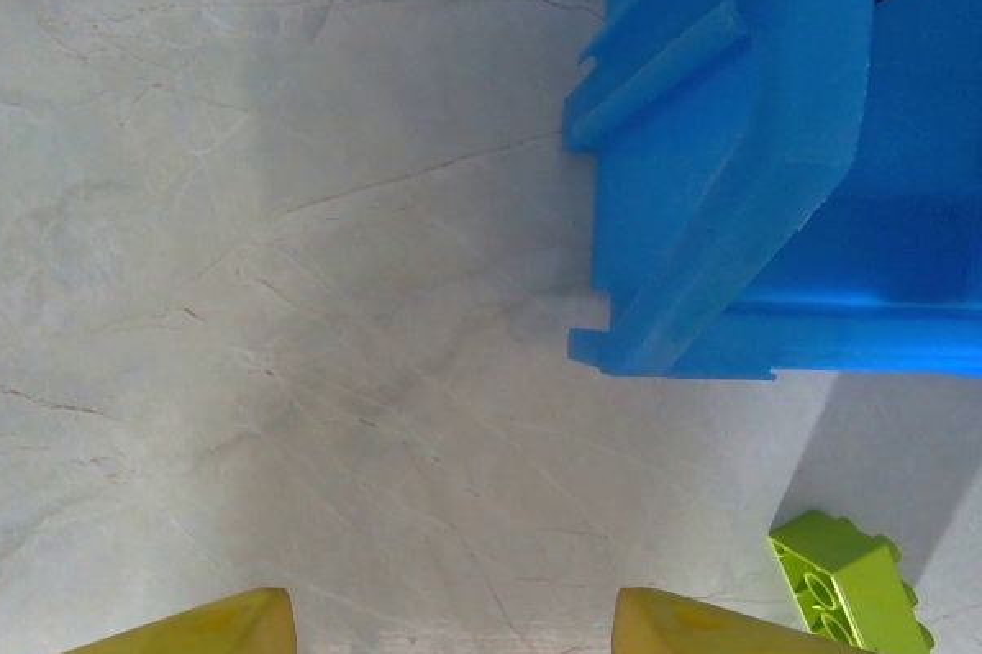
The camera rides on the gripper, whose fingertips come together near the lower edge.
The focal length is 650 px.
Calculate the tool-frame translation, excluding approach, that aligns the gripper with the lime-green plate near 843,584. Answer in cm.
11.4cm to the right, 6.2cm down
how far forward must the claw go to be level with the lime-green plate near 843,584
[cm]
7.2cm
